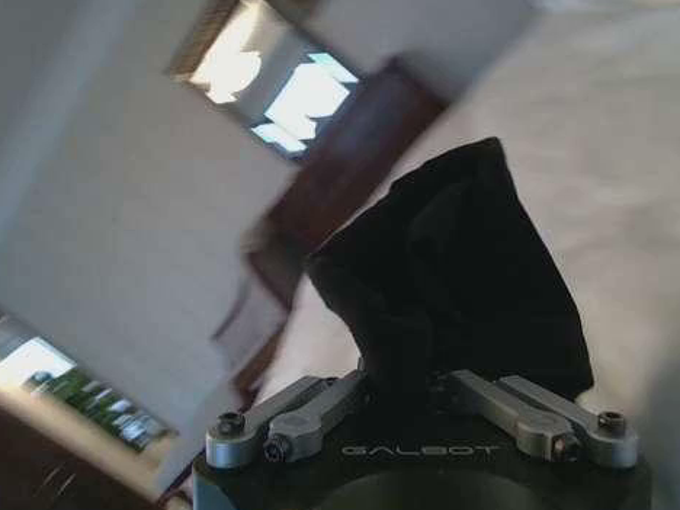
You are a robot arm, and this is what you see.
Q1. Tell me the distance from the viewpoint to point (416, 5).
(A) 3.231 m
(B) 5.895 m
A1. A

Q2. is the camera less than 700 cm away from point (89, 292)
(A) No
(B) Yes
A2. B

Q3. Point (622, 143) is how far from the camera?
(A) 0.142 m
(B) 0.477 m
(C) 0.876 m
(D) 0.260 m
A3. B

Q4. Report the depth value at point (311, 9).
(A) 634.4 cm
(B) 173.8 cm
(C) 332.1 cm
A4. C

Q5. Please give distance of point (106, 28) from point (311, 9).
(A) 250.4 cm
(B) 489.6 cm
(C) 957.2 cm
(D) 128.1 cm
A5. D

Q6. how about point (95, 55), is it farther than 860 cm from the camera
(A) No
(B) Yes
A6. A

